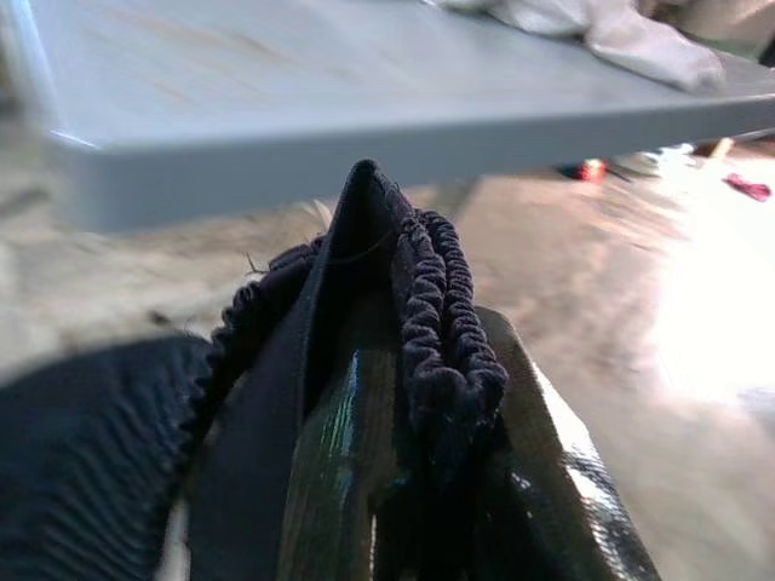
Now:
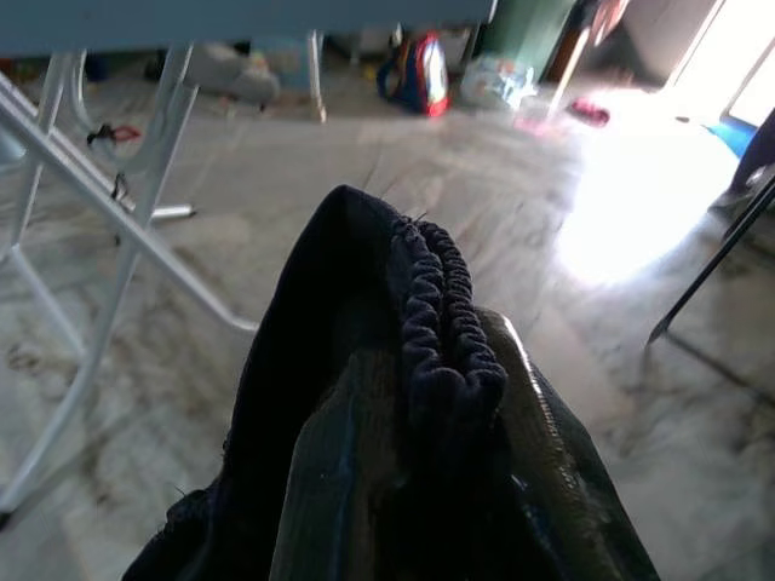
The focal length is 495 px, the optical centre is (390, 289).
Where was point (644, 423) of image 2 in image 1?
out of view
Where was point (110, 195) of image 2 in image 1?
hidden
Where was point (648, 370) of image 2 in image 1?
out of view
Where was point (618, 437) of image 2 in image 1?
out of view
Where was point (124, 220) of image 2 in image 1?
hidden
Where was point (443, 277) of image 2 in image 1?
on the gripper
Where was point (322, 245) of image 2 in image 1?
moved
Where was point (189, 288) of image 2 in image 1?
hidden
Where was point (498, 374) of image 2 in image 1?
on the gripper
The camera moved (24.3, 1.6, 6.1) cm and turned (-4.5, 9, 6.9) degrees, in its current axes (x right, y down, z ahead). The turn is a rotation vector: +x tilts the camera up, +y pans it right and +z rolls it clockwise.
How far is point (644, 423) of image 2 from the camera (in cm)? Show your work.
Match in image 1: out of view, so can't triangulate
Depth: about 103.1 cm
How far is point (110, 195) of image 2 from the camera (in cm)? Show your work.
Match in image 1: hidden, so can't triangulate
Depth: about 59.8 cm
